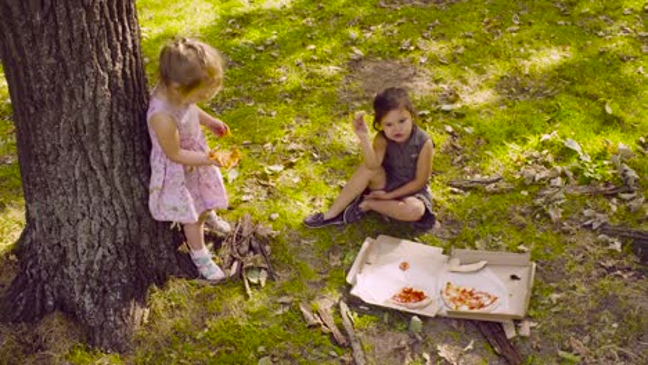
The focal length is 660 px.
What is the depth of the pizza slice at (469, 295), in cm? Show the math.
Endpoints: (442, 290), (495, 303)
Actual size ≈ 36.6 cm
Size in the image = √((495 - 442)² + (303 - 290)²) = 55 px
Distance from the camera = focal length · actual size / size in the image = 660 · 36.6 / 55 = 439.2 cm
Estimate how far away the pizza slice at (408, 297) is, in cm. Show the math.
Endpoints: (393, 294), (431, 302)
Actual size ≈ 25.7 cm
Size in the image = √((431 - 393)² + (302 - 294)²) = 39 px
Distance from the camera = focal length · actual size / size in the image = 660 · 25.7 / 39 = 434.9 cm
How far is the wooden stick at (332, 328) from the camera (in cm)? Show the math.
Endpoints: (319, 305), (344, 345)
Actual size ≈ 31.0 cm
Size in the image = √((344 - 319)² + (345 - 305)²) = 47 px
Distance from the camera = focal length · actual size / size in the image = 660 · 31.0 / 47 = 435.3 cm
